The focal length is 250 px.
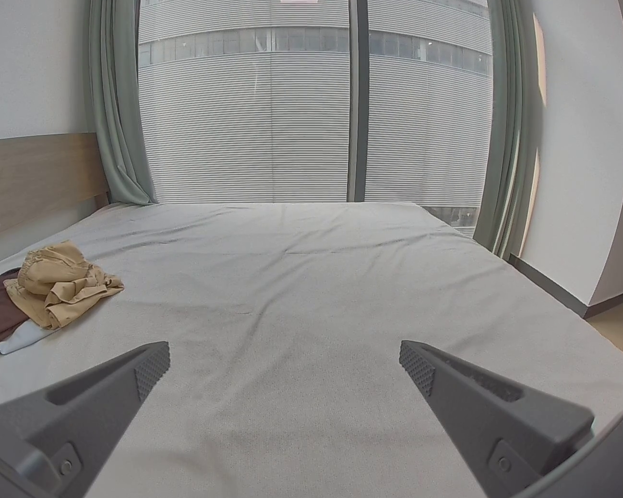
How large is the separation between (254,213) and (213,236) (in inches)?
13.19

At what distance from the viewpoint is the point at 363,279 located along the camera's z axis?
68.5 cm

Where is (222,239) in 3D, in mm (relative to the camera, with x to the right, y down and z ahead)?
(-334, -32, 903)

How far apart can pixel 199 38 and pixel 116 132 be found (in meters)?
0.78

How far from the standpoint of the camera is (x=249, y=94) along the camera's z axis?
129.3cm

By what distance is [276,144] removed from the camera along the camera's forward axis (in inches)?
56.53

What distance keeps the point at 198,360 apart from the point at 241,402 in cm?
11.8

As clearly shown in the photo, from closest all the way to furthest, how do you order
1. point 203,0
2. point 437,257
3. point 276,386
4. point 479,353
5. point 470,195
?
point 276,386, point 479,353, point 437,257, point 203,0, point 470,195

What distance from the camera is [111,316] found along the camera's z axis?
460 millimetres

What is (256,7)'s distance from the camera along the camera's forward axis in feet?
3.49

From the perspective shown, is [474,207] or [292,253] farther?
[474,207]

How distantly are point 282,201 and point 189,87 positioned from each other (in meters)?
0.94

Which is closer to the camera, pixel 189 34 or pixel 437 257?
pixel 437 257

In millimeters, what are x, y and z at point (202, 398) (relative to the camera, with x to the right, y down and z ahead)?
(-162, 238, 336)

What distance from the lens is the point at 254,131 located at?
1.39 m

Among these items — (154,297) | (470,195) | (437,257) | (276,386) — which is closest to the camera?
(276,386)

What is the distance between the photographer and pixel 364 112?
128.6cm

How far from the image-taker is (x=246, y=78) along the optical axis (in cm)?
125.0

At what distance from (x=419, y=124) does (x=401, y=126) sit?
0.411 ft

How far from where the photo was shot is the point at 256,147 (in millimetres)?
1424

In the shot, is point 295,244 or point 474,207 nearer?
point 295,244

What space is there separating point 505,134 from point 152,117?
2265mm

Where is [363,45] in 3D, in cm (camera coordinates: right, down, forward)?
(32.2, -112.3, 111.6)
